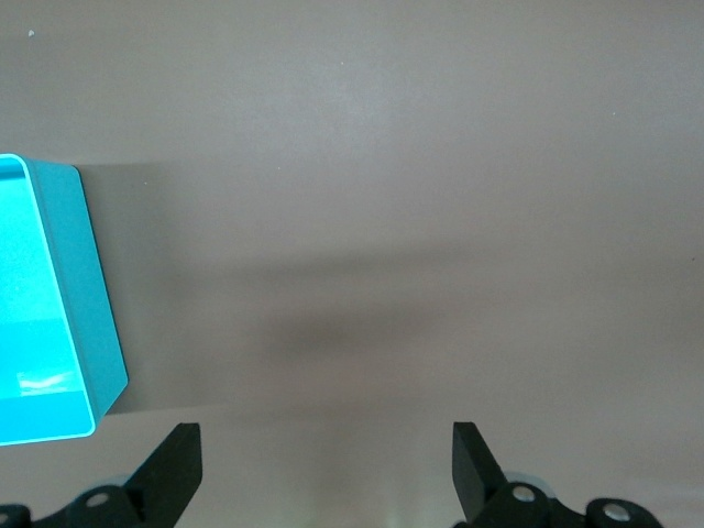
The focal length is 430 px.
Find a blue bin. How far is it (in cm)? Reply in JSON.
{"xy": [62, 365], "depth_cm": 57.7}
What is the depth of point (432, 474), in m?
0.639
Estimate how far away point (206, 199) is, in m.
0.535
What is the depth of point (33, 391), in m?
0.584
